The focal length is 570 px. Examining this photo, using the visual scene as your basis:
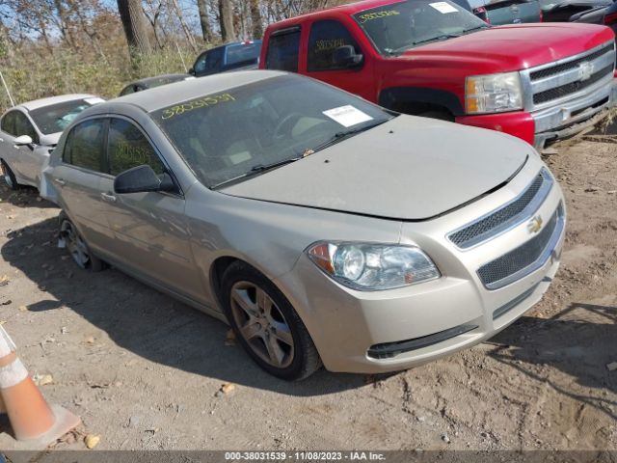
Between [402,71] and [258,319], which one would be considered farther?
[402,71]

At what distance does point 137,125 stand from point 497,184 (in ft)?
8.02

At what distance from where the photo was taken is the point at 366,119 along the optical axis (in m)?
4.21

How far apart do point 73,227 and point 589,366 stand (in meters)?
4.66

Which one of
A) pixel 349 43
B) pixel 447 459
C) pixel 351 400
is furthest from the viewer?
pixel 349 43

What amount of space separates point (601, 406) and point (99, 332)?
349 cm

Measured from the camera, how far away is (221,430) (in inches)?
121

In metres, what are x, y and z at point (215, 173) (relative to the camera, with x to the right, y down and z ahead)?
(-0.58, -0.36, 3.53)

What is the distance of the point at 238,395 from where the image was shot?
3.34m

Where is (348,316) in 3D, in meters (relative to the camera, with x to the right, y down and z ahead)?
(0.19, 0.41, 2.73)

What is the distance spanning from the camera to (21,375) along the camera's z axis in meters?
3.18

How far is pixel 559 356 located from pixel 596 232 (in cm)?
169

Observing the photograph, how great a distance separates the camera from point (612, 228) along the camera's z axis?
4.39m

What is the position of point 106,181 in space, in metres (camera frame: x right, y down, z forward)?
(-1.55, -0.38, 4.39)

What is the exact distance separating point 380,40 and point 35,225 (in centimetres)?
521

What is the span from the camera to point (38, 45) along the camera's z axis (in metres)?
24.7

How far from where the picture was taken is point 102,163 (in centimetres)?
452

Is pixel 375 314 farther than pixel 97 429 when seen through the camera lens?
No

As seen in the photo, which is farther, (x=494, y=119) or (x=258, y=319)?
(x=494, y=119)

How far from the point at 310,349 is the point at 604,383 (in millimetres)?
1482

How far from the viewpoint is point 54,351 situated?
4.29 m

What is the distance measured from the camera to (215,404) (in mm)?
3307

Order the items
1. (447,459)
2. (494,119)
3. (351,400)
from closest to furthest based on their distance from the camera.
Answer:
(447,459) < (351,400) < (494,119)
